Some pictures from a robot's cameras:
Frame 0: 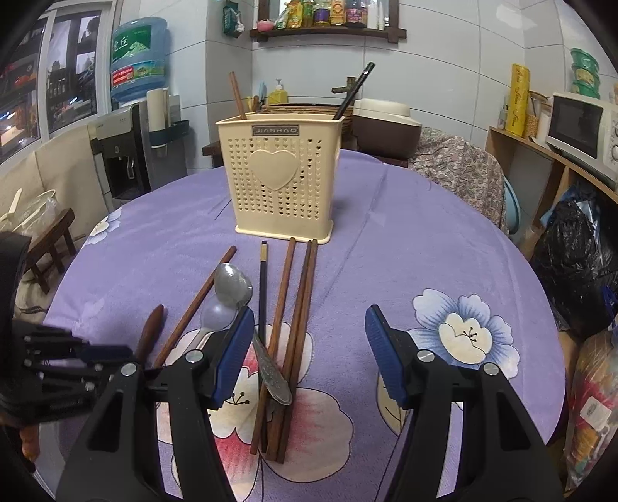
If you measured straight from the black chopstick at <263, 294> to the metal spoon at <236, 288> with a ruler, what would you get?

~1.1 inches

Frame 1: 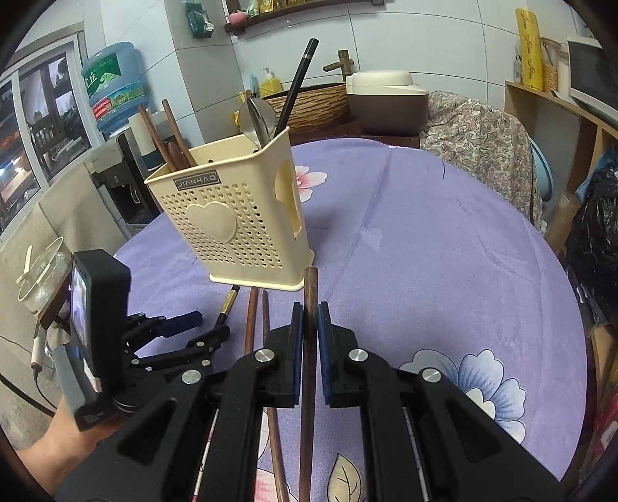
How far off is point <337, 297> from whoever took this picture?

~9.3 inches

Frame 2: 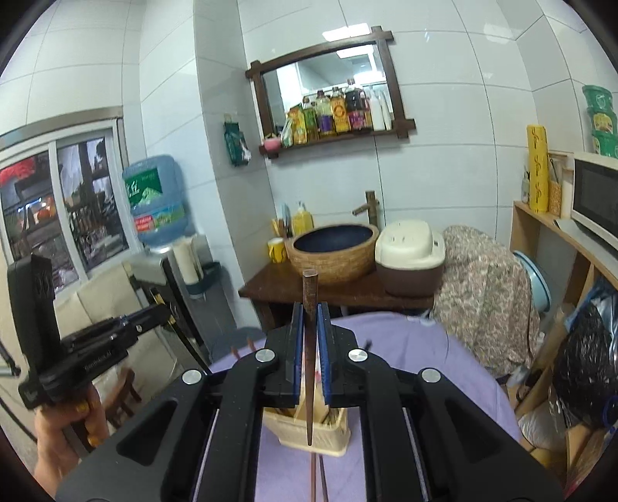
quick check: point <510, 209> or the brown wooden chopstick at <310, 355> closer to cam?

the brown wooden chopstick at <310, 355>

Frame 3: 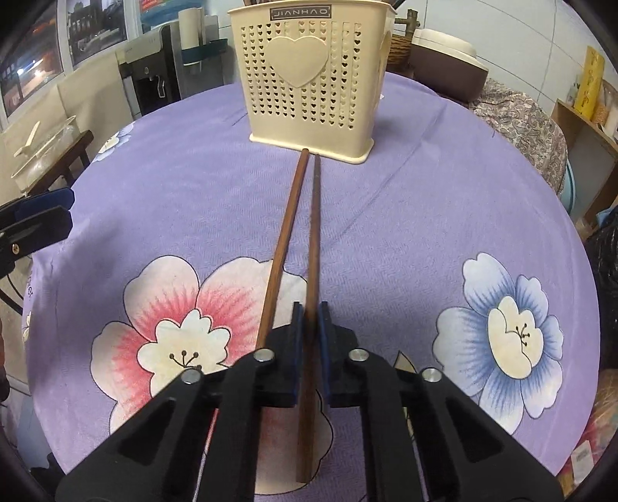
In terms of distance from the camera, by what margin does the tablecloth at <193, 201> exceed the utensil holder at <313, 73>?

~1.1 inches

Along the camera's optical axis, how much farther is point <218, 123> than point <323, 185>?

~3.3 inches

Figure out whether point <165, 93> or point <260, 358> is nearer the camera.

point <260, 358>

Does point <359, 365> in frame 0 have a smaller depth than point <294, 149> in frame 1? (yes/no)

yes

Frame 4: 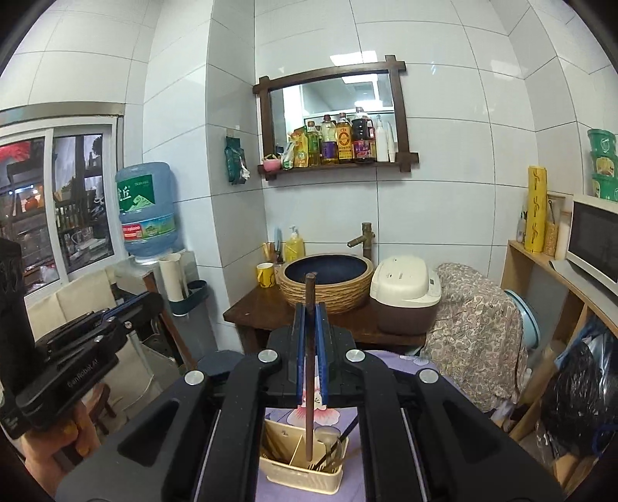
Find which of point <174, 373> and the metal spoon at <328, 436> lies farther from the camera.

point <174, 373>

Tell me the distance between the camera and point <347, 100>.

~38.1 inches

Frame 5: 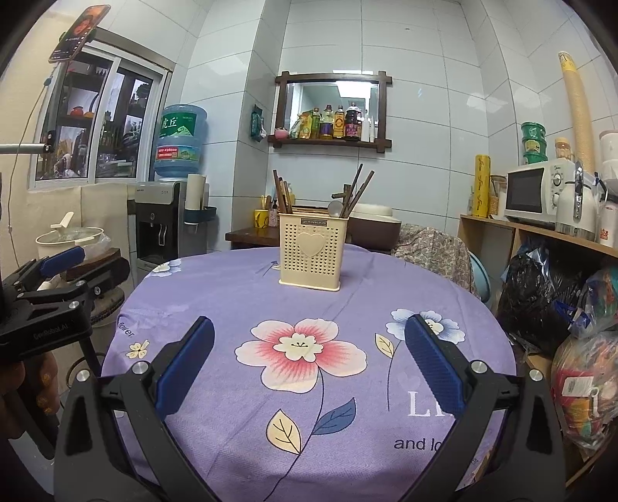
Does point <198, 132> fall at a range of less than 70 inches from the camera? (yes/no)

yes

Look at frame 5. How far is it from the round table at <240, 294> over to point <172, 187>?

~30.0 inches

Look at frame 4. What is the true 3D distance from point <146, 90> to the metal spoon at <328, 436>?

~62.2 inches

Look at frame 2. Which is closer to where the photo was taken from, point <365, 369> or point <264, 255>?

point <365, 369>

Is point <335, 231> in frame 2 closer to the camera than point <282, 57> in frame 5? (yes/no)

yes

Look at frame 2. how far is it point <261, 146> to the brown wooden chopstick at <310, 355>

~47.1 inches

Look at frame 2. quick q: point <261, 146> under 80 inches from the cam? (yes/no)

yes

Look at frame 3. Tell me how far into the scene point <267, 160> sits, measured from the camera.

~8.6 inches

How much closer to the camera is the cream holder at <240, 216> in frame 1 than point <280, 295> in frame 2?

28.6 inches

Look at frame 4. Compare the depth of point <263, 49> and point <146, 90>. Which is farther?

point <263, 49>

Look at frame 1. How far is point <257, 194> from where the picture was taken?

~6.7 inches

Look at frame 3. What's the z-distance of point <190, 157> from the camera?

~9.0 inches

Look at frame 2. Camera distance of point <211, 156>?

~34.2 inches

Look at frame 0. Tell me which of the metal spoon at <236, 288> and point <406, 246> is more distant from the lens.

point <406, 246>

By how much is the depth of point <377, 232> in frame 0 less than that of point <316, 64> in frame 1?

20.1 inches

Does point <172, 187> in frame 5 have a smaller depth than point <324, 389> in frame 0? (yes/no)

no

